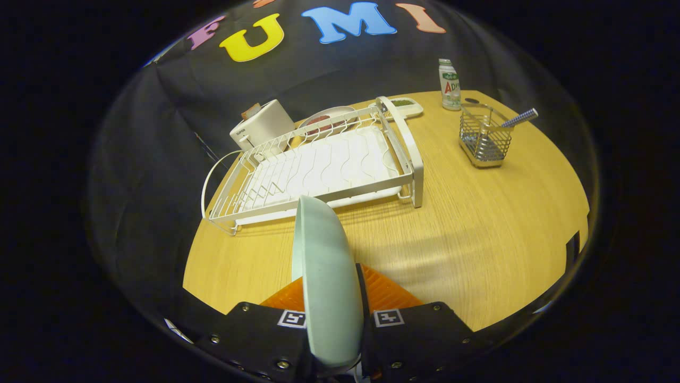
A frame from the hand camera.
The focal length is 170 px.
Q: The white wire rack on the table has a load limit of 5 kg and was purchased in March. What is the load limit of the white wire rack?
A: 5 kg
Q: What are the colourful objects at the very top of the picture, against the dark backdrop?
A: Large decorative letters
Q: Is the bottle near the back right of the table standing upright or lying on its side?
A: The bottle is standing upright.
Q: How much farther from the camera is the point at (389, 85) than the point at (280, 152)? Give it in cm. Answer in a sentence.
A: The point at (389, 85) is farther by 14.4 cm.
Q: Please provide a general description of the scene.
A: A gripper in the foreground is over a table with a wood-grain surface, seen through a wide-angle lens. Various household items are arranged on the table, including a white rack and a wire basket. A dark backdrop with colourful decorations hangs behind it.
Q: How far away does the point at (366, 74) sit from the point where this was shot? Give it in cm. Tell me briefly.
A: Depth: 56.2 cm.
Q: Which has the lower depth value, the point at (326, 282) or the wooden worktop at (478, 239)? Answer in a sentence.
A: The point at (326, 282) is in front.
